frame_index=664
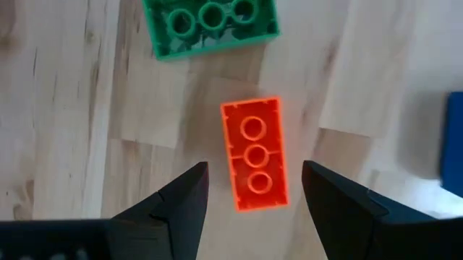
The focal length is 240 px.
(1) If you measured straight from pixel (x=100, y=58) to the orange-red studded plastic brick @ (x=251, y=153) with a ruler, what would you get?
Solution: 10.5 cm
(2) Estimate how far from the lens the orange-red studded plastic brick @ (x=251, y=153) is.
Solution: 13.1 cm
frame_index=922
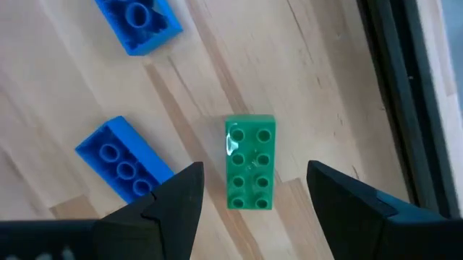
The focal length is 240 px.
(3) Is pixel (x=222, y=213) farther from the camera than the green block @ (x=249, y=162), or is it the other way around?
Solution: pixel (x=222, y=213)
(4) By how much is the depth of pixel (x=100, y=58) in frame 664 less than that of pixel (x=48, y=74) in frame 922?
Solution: 2.3 cm
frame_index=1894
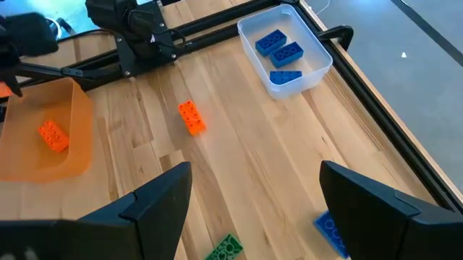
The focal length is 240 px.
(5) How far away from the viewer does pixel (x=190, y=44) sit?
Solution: 53.8 cm
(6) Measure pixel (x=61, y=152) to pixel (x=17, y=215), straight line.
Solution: 12.7 cm
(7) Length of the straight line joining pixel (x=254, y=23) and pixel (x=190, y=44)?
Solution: 15.2 cm
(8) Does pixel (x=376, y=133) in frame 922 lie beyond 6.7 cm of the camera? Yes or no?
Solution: yes
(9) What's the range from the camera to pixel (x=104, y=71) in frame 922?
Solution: 15.8 cm
